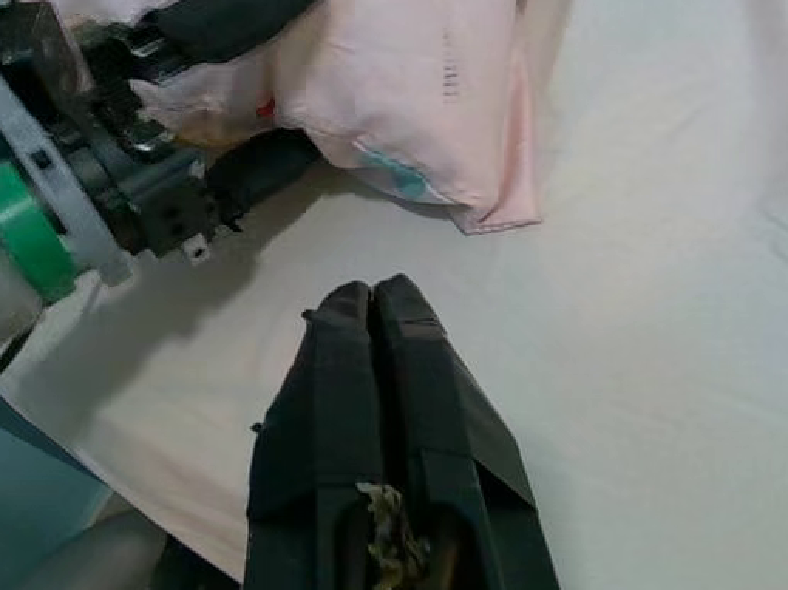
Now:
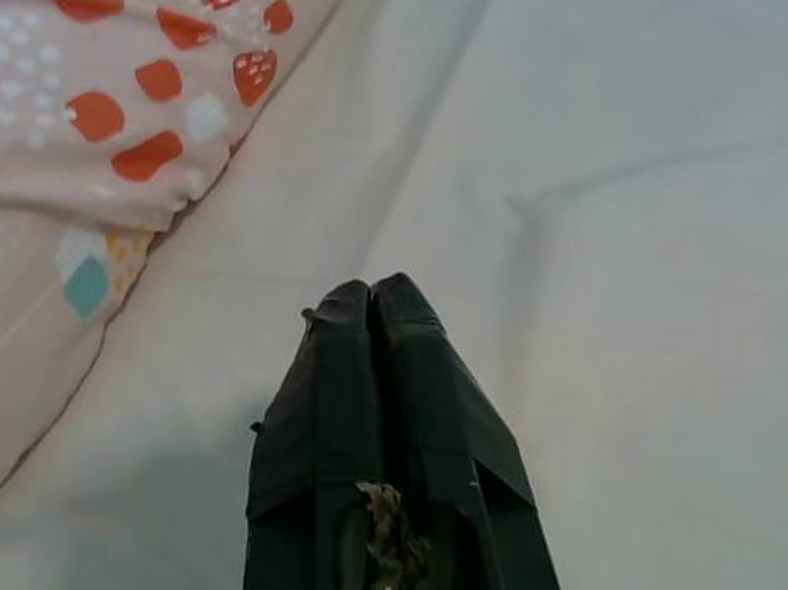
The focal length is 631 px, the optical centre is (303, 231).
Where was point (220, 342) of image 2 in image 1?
[429, 22]
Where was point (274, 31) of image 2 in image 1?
out of view
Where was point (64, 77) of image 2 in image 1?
out of view
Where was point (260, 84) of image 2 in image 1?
out of view
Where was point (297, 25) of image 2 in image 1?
out of view
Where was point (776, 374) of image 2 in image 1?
out of view
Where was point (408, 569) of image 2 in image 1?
on the gripper
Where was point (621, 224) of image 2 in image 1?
out of view
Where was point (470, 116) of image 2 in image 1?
out of view
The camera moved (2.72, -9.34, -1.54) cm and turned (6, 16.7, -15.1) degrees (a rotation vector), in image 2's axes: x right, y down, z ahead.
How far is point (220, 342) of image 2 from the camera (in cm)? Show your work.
In image 1: (429, 22)
Lens distortion: small
Corrected for the turn = (429, 22) rotated by (-6, -16.7, 15.1) degrees = (283, 111)
Parallax in y = 111 - 342 = -231 px
Pixels from centre = 111 - 231 = -120 px
Depth = (focal length * move down - pixels from centre * move ahead) / parallax = (631 * (-9.34) - (-120) * (-1.54)) / (-231) = (-5893.54 - 184.8) / (-231) = -6078.34 / (-231) = 26.3 cm
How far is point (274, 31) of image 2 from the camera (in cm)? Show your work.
In image 1: out of view, so can't triangulate
Depth by eye ≈ 34.0 cm
